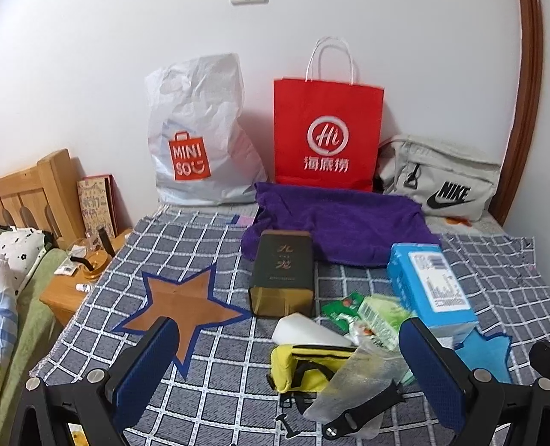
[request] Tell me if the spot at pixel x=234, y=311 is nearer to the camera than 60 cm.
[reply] Yes.
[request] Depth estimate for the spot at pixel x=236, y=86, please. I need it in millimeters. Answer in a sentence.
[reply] In camera coordinates, the spot at pixel x=236, y=86 has a depth of 444 mm.
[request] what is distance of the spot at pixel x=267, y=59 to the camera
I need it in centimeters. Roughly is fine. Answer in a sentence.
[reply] The distance between the lens and the spot at pixel x=267, y=59 is 55 cm.
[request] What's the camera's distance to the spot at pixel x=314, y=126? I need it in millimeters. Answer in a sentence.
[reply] Relative to the camera, the spot at pixel x=314, y=126 sits at a depth of 518 mm.
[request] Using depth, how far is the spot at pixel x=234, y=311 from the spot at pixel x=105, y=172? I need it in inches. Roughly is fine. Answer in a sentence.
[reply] The spot at pixel x=105, y=172 lies at a distance from the spot at pixel x=234, y=311 of about 28 in.
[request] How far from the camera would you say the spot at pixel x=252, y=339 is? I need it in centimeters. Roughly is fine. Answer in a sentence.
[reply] Looking through the camera, the spot at pixel x=252, y=339 is about 31 cm away.
